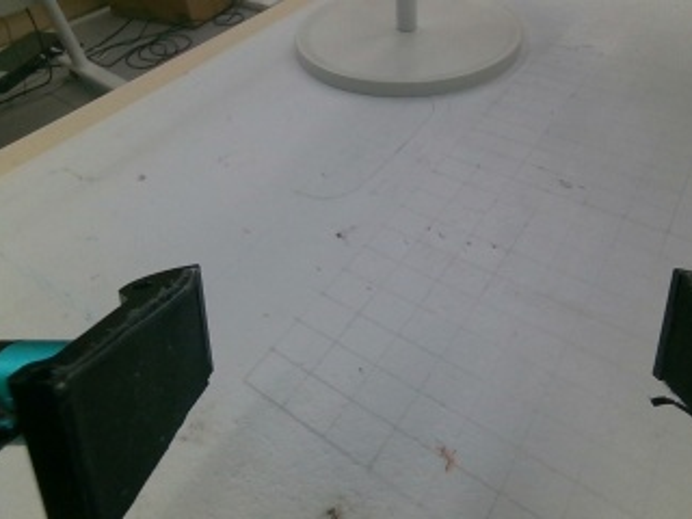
Is it the spot at 602,336 or the mat at 468,217 that's farther from the camera? Answer: The mat at 468,217
Distance from the spot at 295,251 to the mat at 468,217? Report lengths in centimeters. Answer: 10.5 cm
Which one is more distant from the lens: the spot at 135,420 or the spot at 688,238? Answer: The spot at 688,238
Depth to the spot at 567,245, please. Report lengths in centimeters. Answer: 25.6 cm
